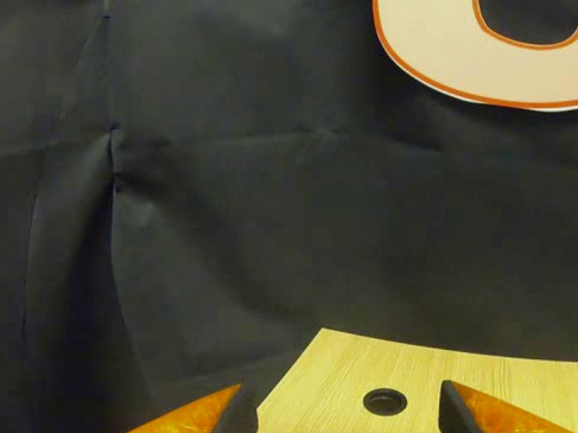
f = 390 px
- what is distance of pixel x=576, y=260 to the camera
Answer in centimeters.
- 34.5 cm
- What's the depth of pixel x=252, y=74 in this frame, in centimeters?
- 42.7 cm
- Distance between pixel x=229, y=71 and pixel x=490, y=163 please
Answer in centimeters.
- 32.3 cm
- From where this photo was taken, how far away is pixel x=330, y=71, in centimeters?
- 42.8 cm
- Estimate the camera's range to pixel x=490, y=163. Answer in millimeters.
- 364 mm
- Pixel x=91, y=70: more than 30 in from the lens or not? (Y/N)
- N
